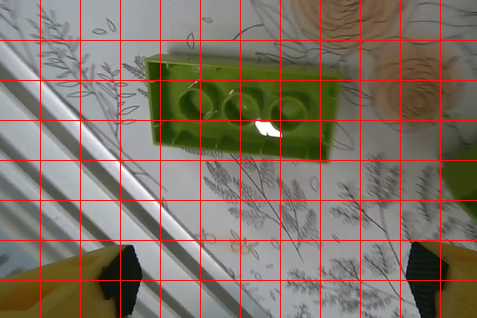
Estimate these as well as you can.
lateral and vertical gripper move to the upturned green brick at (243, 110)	Left by 11 millimeters and up by 30 millimeters
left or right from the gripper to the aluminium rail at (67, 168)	Left
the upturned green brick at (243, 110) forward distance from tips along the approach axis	40 millimeters
